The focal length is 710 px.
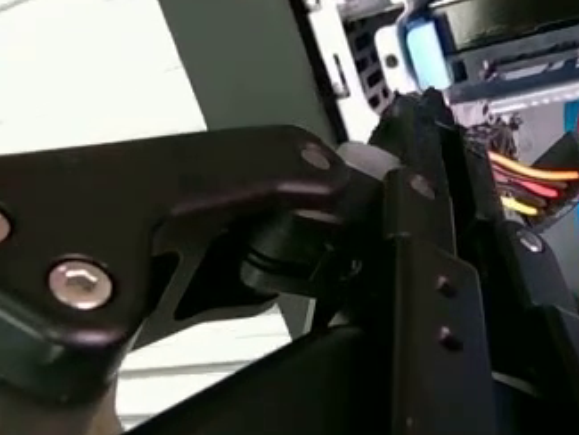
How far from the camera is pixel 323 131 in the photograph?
177 millimetres

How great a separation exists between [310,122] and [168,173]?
0.088 m

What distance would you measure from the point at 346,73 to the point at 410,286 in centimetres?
9.6

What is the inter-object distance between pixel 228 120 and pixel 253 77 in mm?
15

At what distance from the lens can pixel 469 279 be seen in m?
0.095

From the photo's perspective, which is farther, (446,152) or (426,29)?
(426,29)

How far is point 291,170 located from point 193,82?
0.090 metres

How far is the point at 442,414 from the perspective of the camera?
0.231ft

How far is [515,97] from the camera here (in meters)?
0.177

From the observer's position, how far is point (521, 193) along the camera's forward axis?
16.1 cm

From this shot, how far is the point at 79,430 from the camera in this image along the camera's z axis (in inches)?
2.92

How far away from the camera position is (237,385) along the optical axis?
0.252 feet

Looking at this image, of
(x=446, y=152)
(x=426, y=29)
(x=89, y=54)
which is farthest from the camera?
(x=89, y=54)

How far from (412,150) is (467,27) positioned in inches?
2.29

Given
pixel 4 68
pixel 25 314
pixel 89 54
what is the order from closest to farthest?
pixel 25 314
pixel 89 54
pixel 4 68

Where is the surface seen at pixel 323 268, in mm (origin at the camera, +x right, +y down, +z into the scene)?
(5, 8, 111)

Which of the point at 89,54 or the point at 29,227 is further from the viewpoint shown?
the point at 89,54

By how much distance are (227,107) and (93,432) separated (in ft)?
0.402

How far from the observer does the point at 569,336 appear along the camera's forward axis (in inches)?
3.57

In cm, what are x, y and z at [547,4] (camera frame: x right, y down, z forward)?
(6.1, -5.0, 15.9)

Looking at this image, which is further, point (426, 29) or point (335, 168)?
point (426, 29)

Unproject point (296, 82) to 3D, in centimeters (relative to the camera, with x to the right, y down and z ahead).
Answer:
(0.2, -3.3, 17.4)

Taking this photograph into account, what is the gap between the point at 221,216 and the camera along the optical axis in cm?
9.6
